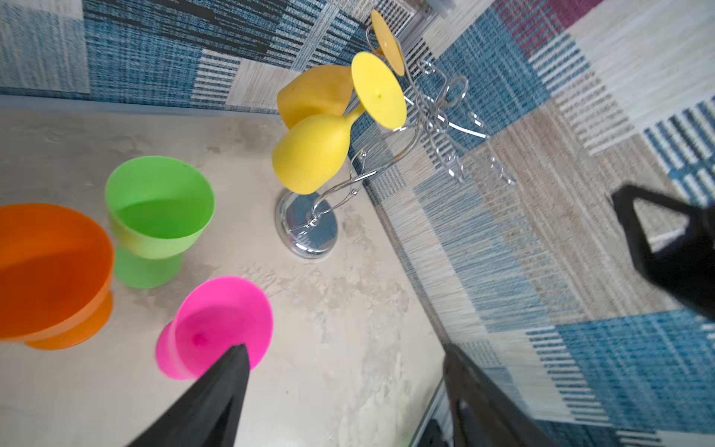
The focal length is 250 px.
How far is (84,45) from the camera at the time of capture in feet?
1.079

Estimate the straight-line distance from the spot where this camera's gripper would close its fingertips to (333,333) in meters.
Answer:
0.416

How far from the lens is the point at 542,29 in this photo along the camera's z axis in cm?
46.3

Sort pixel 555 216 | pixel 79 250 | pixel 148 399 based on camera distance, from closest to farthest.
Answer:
pixel 79 250 < pixel 148 399 < pixel 555 216

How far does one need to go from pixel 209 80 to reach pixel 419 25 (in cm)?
47.6

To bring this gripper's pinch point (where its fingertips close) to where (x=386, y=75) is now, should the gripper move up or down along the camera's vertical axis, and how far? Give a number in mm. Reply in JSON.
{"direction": "up", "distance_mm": 189}

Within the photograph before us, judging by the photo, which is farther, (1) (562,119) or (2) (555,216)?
(2) (555,216)

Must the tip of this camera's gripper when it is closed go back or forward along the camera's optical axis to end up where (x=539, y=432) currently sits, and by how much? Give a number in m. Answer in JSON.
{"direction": "back", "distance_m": 0.037}

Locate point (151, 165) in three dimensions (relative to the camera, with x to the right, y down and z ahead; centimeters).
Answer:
(-18.5, -4.6, 23.8)

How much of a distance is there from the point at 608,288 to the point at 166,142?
837 millimetres

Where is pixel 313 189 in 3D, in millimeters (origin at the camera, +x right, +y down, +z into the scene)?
(-44, -36, 343)

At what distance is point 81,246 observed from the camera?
0.664 ft

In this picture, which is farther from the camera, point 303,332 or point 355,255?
point 355,255

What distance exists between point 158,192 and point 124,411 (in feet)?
0.751

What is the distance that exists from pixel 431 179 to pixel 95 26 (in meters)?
0.659

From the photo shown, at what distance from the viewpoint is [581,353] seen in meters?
0.526

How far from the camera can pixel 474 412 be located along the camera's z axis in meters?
0.074

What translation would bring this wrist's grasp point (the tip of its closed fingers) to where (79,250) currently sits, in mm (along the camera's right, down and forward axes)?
(-218, -25, 109)

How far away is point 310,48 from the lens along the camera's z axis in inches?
20.32

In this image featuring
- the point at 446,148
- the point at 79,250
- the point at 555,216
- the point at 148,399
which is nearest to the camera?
the point at 79,250

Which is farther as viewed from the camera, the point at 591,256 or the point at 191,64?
the point at 591,256

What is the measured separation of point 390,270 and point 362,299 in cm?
13.6

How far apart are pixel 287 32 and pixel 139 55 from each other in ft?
0.779

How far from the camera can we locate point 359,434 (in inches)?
17.12

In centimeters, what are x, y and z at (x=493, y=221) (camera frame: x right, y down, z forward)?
(34.5, 1.0, 58.4)

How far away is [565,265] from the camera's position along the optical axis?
0.512m

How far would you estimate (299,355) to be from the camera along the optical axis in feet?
1.385
